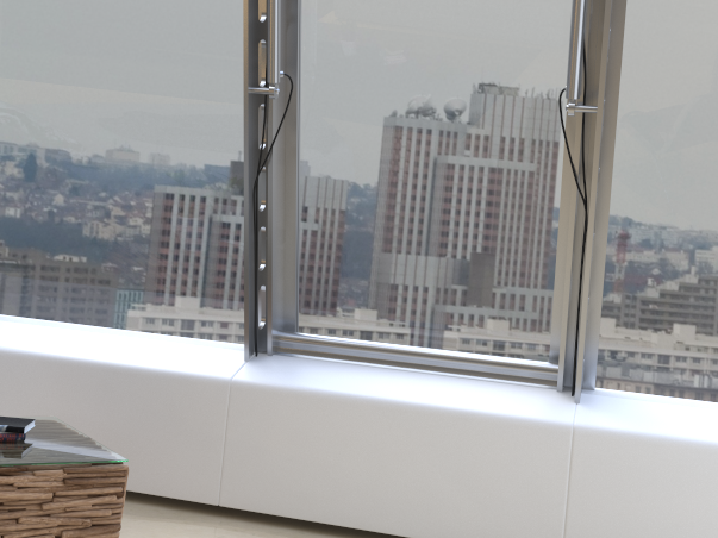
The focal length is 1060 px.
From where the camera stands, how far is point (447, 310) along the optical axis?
506 cm

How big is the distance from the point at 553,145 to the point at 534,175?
0.16m

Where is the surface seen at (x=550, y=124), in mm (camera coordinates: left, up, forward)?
(-854, 645, 4692)

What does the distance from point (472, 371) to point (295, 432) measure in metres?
0.86

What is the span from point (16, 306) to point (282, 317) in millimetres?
1553

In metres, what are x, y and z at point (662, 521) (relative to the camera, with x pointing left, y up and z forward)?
(-1.24, -1.03, 4.41)

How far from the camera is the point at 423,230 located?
4.98 m

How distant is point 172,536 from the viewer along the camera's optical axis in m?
4.51

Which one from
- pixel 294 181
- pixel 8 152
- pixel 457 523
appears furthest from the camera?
pixel 8 152

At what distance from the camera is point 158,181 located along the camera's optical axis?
5.27m

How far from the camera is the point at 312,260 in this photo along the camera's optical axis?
5.17 metres

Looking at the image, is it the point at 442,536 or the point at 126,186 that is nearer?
the point at 442,536

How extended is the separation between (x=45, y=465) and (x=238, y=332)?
5.62ft

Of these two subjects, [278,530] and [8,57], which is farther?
[8,57]

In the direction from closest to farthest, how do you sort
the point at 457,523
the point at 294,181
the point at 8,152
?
the point at 457,523
the point at 294,181
the point at 8,152

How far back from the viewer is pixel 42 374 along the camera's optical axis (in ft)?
16.7

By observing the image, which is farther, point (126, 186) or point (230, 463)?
point (126, 186)

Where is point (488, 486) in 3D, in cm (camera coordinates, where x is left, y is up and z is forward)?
(-55, -92, 458)

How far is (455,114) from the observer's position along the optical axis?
188 inches

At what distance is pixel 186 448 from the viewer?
491cm

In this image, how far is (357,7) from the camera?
477cm

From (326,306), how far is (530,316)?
99 cm

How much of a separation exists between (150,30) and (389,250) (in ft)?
5.18
